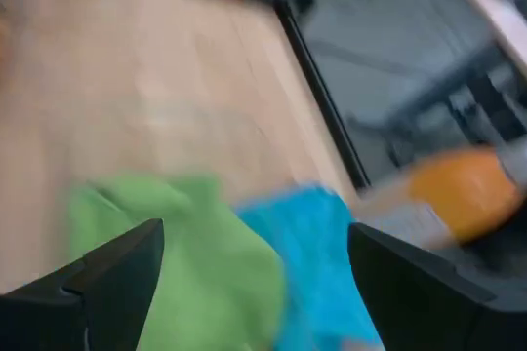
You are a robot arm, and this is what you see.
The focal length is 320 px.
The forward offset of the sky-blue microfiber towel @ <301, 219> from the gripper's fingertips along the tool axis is 20.4cm.
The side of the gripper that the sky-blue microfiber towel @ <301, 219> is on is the right.
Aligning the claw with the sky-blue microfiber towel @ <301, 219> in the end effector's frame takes 6.6cm right and 10.6cm down.
